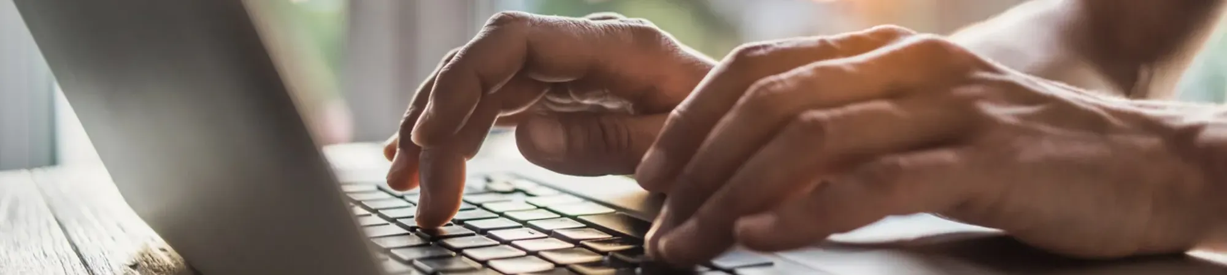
### What's the range from the camera to the keyboard key at (619, 223) in mm? Roughly is fine. Answer in JSON.
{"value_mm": 358}

